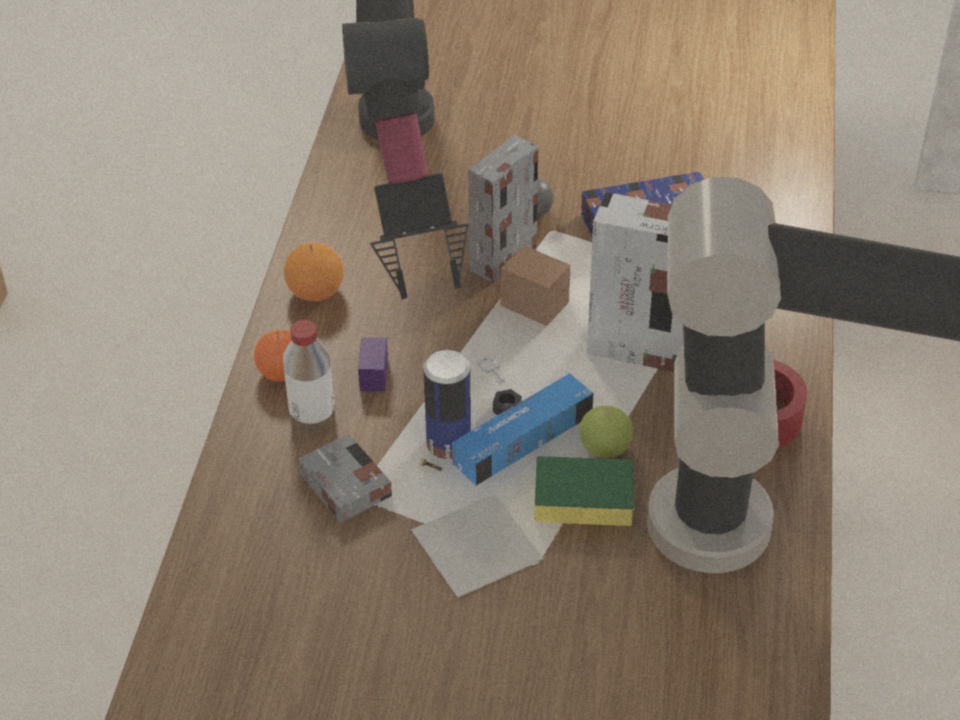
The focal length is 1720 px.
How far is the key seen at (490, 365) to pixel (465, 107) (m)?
0.54
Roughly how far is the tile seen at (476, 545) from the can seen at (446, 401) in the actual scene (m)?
0.16
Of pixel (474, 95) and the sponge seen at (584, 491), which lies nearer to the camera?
sponge seen at (584, 491)
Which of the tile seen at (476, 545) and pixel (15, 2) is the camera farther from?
pixel (15, 2)
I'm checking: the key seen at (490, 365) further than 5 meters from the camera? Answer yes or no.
no
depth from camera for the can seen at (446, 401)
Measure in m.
1.94
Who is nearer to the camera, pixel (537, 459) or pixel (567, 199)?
pixel (537, 459)
